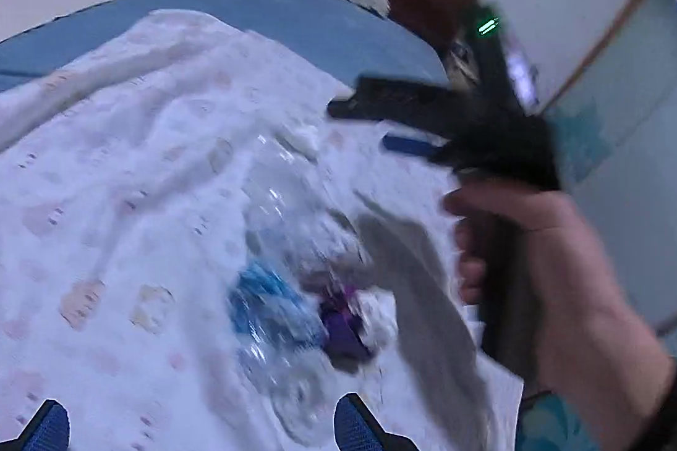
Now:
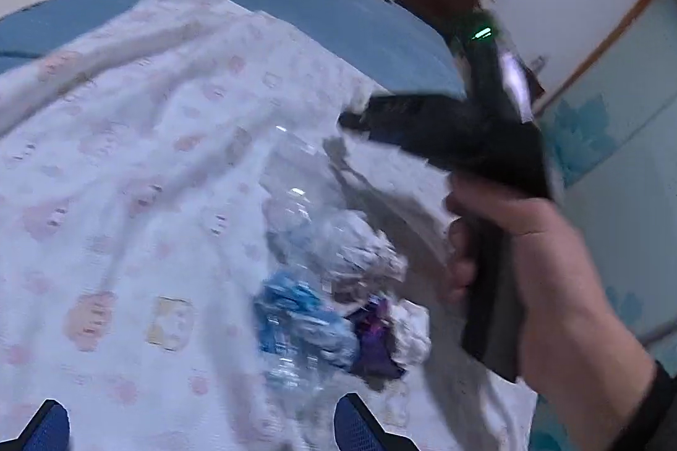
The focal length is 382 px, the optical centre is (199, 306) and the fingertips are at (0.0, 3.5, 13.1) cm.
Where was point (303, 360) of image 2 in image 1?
[273, 340]
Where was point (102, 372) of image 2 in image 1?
[90, 348]
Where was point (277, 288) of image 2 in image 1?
[248, 276]
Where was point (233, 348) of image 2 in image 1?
[209, 329]
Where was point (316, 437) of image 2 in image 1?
[286, 410]
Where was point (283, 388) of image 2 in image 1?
[255, 365]
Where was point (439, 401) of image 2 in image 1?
[414, 385]
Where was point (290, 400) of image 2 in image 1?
[261, 376]
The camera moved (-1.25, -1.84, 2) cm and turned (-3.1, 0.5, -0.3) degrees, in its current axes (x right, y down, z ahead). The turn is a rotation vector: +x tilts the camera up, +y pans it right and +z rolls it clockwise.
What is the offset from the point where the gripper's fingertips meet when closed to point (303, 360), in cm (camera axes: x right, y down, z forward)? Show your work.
Match in image 1: (273, 340)
Lens distortion: small
Without the rotation = (273, 340) rotated by (3.1, -0.5, 0.3) degrees = (269, 320)
Parallax in y = 320 − 360 = -40 px
Pixels from centre = 320 − 306 = 14 px
Depth = (focal length × move down − pixels from centre × move ahead) ÷ parallax = (382 × (-1.84) − 14 × 2) ÷ (-40) = (-702.88 − 28) ÷ (-40) = -730.88 ÷ (-40) = 18.3 cm
Right of the camera ≈ 5.2 cm
Down from the camera ≈ 2.7 cm
From the fingertips = (right, down, depth) − fingertips = (5.2, 2.7, 18.3) − (0.0, 3.5, 13.1) = (5.2, -0.8, 5.2) cm
If I closed now, would that point be between the fingertips? no
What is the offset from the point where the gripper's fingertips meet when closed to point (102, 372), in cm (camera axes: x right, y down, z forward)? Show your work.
Match in image 1: (90, 348)
Lens distortion: small
Without the rotation = (90, 348) rotated by (3.1, -0.5, 0.3) degrees = (87, 327)
Parallax in y = 327 − 372 = -45 px
Pixels from centre = 327 − 306 = 21 px
Depth = (focal length × move down − pixels from centre × move ahead) ÷ parallax = (382 × (-1.84) − 21 × 2) ÷ (-45) = (-702.88 − 42) ÷ (-45) = -744.88 ÷ (-45) = 16.6 cm
Right of the camera ≈ -4.3 cm
Down from the camera ≈ 3.0 cm
From the fingertips = (right, down, depth) − fingertips = (-4.3, 3.0, 16.6) − (0.0, 3.5, 13.1) = (-4.3, -0.5, 3.5) cm
If I closed now, would that point be between the fingertips? no
